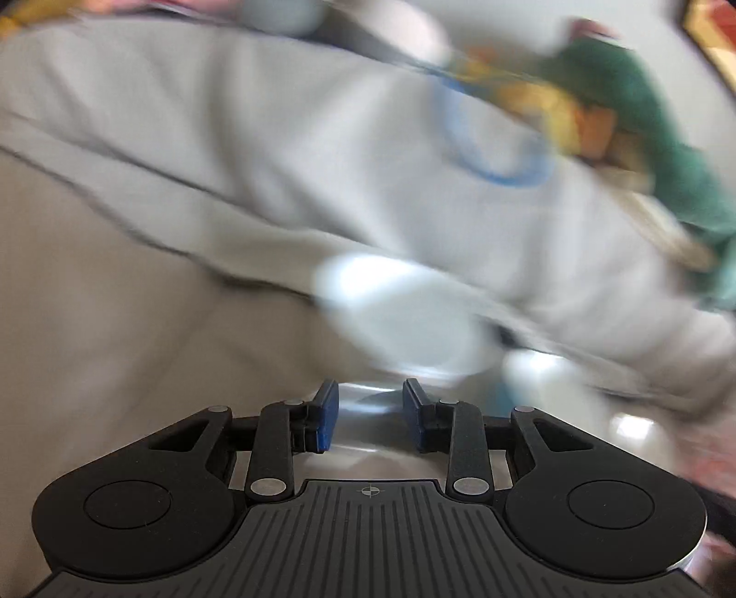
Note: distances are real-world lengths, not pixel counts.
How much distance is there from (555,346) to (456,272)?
231 mm

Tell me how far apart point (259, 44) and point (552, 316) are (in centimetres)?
60.2

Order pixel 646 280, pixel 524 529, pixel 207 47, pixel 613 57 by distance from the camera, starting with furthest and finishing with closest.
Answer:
pixel 646 280 > pixel 207 47 > pixel 613 57 > pixel 524 529

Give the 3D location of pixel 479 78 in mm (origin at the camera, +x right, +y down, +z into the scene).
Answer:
(157, -328, 405)

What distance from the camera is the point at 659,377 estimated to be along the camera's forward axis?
1.722 feet

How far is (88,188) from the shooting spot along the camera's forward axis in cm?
37.7

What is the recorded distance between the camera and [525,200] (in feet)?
1.387

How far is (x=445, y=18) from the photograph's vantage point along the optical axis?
1.467 feet

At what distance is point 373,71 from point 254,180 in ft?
0.708

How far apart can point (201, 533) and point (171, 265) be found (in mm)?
387

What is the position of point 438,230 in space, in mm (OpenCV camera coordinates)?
(94, -103, 463)

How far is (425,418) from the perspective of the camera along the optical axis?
0.101 m

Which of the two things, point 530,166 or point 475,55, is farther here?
point 475,55

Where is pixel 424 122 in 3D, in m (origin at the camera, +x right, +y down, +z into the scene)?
(0.069, -0.235, 0.398)

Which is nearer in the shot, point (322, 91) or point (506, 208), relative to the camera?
point (322, 91)

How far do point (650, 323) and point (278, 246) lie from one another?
63.9cm

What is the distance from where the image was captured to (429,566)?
0.041m

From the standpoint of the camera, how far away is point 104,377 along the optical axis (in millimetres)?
237

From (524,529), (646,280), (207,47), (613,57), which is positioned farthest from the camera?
(646,280)

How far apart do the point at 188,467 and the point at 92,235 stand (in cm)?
42.9

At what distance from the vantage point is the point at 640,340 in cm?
49.7

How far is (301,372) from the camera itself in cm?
31.3

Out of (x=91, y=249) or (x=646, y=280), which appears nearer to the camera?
(x=91, y=249)
